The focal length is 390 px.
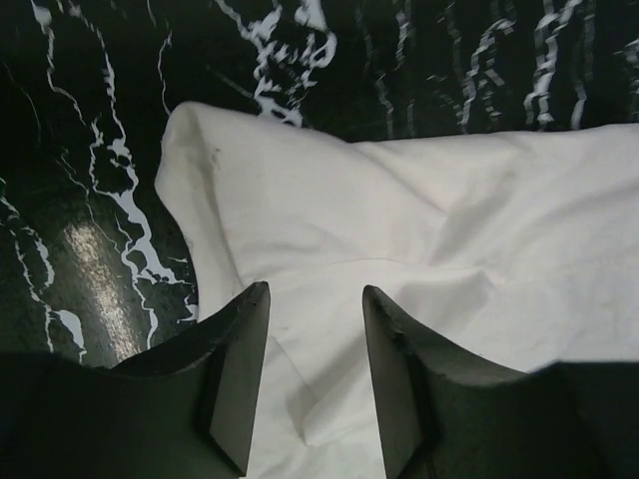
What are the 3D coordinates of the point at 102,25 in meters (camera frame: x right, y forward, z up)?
(-0.113, 0.199, 0.113)

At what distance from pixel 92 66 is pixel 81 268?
11.1 cm

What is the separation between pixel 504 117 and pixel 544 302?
0.179 m

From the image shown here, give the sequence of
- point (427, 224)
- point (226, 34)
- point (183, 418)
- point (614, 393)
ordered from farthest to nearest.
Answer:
point (427, 224), point (226, 34), point (183, 418), point (614, 393)

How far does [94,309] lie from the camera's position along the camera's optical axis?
23.1 cm

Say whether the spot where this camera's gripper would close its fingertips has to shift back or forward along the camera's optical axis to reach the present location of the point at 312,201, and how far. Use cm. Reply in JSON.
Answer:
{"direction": "forward", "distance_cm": 10.0}

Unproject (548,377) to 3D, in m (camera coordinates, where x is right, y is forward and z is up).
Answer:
(0.022, 0.037, -0.013)

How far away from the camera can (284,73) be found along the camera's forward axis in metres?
0.237

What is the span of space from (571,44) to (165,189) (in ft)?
1.076

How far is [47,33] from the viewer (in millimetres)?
193

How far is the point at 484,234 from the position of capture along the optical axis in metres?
0.318

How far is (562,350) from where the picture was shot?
389 millimetres

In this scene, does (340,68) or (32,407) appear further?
(340,68)

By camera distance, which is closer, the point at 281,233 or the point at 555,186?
the point at 281,233

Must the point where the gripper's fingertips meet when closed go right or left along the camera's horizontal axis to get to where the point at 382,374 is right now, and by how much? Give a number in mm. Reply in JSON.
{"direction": "right", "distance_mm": 19}

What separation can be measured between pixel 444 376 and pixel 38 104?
0.233m

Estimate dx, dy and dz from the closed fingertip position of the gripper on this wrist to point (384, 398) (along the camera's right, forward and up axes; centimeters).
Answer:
(1.9, -4.3, -2.3)

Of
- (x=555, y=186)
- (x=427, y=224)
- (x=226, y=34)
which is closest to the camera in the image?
(x=226, y=34)

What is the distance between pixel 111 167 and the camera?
21.6cm

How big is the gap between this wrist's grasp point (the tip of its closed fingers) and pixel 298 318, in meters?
0.132

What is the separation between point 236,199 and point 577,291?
34.5 cm

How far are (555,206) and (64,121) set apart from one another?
14.52 inches

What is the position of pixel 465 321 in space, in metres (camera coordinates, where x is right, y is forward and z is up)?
(0.125, 0.334, -0.068)

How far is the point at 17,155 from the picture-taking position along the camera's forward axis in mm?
200

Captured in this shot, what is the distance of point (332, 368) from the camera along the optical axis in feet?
0.970

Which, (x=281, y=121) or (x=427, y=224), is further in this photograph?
(x=427, y=224)

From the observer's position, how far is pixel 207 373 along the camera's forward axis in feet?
0.236
